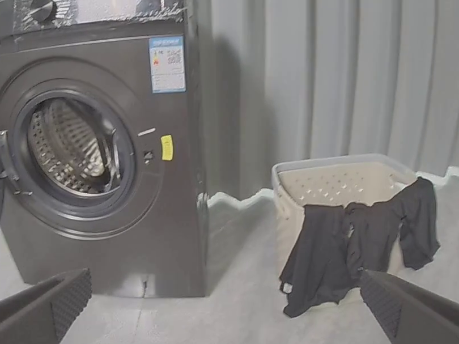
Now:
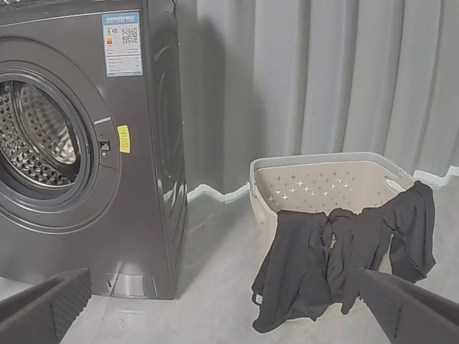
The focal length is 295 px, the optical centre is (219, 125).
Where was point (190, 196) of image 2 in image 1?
[210, 203]
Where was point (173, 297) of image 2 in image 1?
[203, 294]
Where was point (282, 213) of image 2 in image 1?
[307, 206]
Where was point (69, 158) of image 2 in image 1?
[96, 170]
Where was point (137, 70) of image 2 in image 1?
[181, 87]
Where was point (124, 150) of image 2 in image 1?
[166, 158]
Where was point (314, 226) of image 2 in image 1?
[335, 217]
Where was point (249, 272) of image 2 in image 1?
[271, 268]
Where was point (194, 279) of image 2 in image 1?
[221, 278]
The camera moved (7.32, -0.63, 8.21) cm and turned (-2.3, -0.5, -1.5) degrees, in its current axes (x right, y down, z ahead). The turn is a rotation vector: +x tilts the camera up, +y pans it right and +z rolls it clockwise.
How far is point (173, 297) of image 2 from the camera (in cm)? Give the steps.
Match in image 1: (203, 294)
Lens distortion: too large to triangulate
Estimated depth ≈ 70.8 cm
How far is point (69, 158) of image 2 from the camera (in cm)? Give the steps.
Match in image 1: (96, 170)
Lens distortion: too large to triangulate
Estimated depth ≈ 80.4 cm
